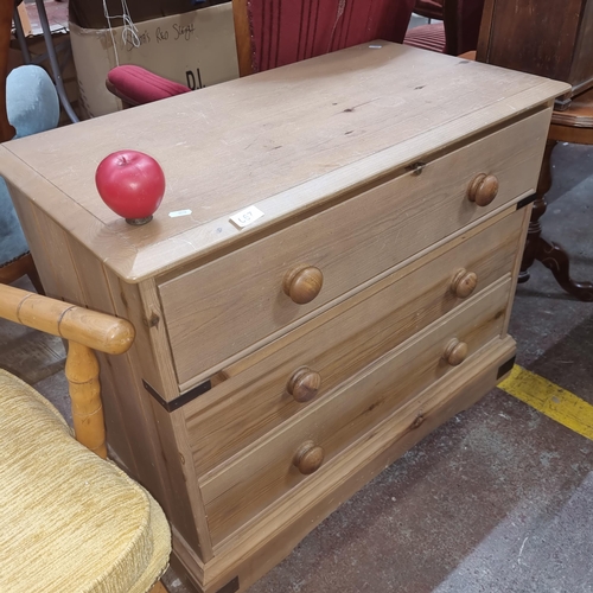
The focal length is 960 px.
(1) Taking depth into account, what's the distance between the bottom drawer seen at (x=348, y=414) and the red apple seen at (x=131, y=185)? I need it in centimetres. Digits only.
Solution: 59.1
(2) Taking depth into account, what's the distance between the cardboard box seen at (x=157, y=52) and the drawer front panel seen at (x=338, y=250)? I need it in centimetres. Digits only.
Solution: 153.1
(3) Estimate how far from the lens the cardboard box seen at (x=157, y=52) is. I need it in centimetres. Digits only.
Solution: 265.4
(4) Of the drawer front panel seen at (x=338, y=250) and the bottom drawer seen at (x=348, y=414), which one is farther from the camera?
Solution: bottom drawer
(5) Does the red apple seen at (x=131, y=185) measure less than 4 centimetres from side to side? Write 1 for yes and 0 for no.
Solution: 0
